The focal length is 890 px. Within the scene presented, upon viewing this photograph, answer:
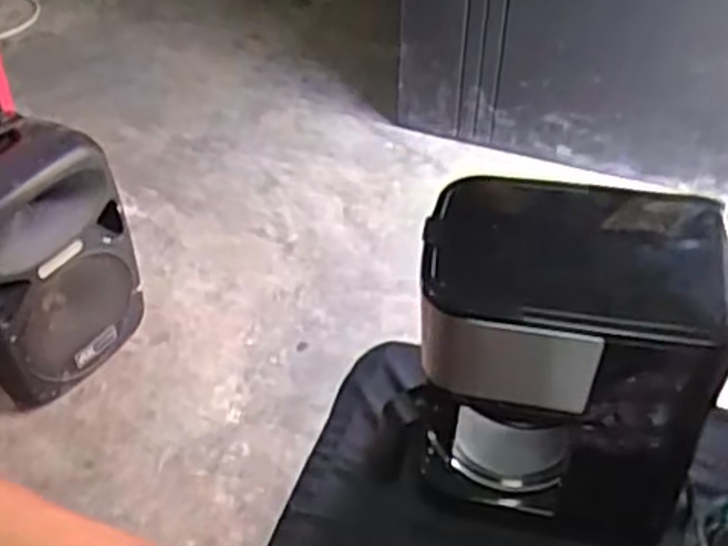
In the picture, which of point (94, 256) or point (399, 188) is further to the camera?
point (399, 188)

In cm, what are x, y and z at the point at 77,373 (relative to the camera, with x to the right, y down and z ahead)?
(-50.9, 18.0, 154.2)

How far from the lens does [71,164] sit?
1.325 m

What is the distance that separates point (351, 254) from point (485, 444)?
44.42 inches

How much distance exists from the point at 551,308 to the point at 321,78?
5.485 ft

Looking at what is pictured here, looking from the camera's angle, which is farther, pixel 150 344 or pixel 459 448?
pixel 150 344

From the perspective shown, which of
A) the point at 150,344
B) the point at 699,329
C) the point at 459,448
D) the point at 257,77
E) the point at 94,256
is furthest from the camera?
the point at 257,77

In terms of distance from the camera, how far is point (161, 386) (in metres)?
1.594

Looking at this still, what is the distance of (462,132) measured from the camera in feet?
6.575

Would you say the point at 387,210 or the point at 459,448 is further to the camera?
the point at 387,210

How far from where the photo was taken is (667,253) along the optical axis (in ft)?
1.908

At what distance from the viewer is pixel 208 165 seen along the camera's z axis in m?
1.956

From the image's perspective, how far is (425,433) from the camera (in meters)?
0.733

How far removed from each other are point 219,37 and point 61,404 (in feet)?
3.366

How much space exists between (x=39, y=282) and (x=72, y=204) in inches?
5.37

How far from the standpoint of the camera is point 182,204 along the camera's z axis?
6.229 feet

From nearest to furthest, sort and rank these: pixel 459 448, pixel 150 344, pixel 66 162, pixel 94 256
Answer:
pixel 459 448
pixel 66 162
pixel 94 256
pixel 150 344

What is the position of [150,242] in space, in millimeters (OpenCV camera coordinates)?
(-435, -62, 1786)

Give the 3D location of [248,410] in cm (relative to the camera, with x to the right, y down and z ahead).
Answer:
(-20.4, 24.3, 156.1)

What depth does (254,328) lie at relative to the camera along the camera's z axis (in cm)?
168.1

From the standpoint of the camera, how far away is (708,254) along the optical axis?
0.580 meters

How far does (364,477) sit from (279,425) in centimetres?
81.9

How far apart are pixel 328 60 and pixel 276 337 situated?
798 millimetres
